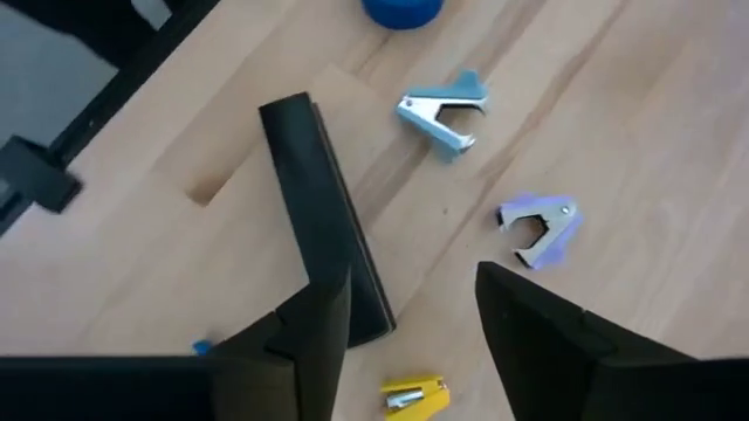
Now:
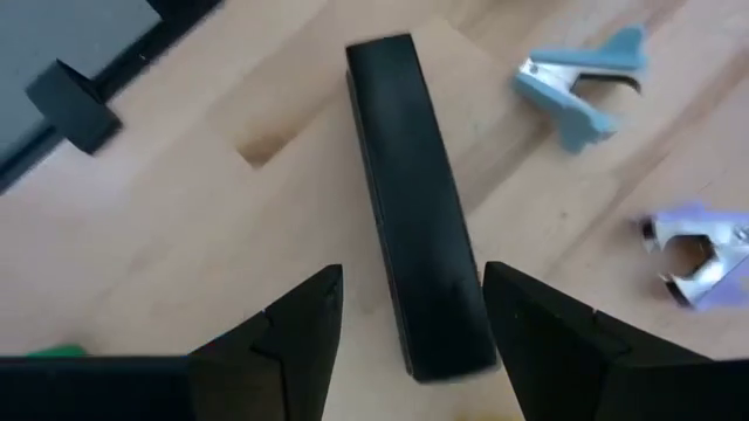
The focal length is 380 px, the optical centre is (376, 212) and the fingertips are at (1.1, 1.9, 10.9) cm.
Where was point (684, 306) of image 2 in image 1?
[528, 268]
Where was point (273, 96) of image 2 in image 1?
[208, 145]
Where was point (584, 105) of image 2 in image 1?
[445, 130]
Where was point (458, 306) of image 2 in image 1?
[359, 292]
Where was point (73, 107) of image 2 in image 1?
[34, 173]
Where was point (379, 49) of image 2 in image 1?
[283, 109]
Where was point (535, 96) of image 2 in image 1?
[412, 124]
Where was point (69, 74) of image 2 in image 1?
[27, 146]
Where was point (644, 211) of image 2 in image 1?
[501, 200]
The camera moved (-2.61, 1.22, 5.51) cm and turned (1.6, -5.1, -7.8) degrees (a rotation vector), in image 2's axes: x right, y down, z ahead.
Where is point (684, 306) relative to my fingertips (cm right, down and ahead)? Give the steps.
In image 1: (528, 268)
Lens distortion: small
Corrected for the turn = (528, 268) rotated by (-1.6, 5.1, 7.8) degrees = (559, 305)
Parallax in x = 559 - 684 = -125 px
Pixels from centre = 559 - 376 = 183 px
Depth = (focal length * move right - pixels from centre * move ahead) / parallax = (380 * (-2.61) - 183 * 5.51) / (-125) = (-991.8 - 1008.33) / (-125) = -2000.13 / (-125) = 16.0 cm
Right of the camera = (x - centre x) * depth / focal length = (684 - 376) * 16.0 / 380 = 13.0 cm
Down from the camera = (y - centre y) * depth / focal length = (306 - 212) * 16.0 / 380 = 4.0 cm
From the fingertips = (right, down, depth) - fingertips = (13.0, 4.0, 16.0) - (1.1, 1.9, 10.9) = (11.9, 2.1, 5.1) cm
Between the fingers? no
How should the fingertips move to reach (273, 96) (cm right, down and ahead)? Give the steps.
In image 1: (208, 145)
Lens distortion: small
Corrected for the turn = (208, 145) rotated by (-1.6, 5.1, 7.8) degrees = (257, 139)
Parallax in y = 139 - 96 = 43 px
Pixels from centre = 139 - 212 = -73 px
Depth = (focal length * move down - pixels from centre * move ahead) / parallax = (380 * 1.22 - (-73) * 5.51) / 43 = (463.6 - (-402.23)) / 43 = 865.83 / 43 = 20.1 cm
Right of the camera = (x - centre x) * depth / focal length = (273 - 376) * 20.1 / 380 = -5.4 cm
Down from the camera = (y - centre y) * depth / focal length = (96 - 212) * 20.1 / 380 = -6.1 cm
From the fingertips = (right, down, depth) - fingertips = (-5.4, -6.1, 20.1) - (1.1, 1.9, 10.9) = (-6.5, -8.0, 9.2) cm
Between the fingers? no
